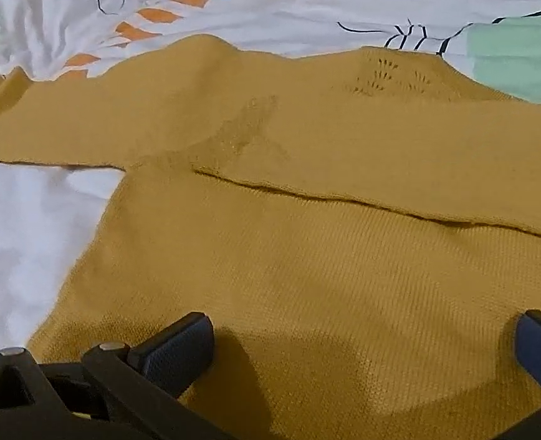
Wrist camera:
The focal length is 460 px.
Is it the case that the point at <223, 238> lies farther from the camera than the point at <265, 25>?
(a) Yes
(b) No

b

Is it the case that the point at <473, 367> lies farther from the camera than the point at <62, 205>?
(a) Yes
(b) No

b

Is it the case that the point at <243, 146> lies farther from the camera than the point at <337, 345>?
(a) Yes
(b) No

a

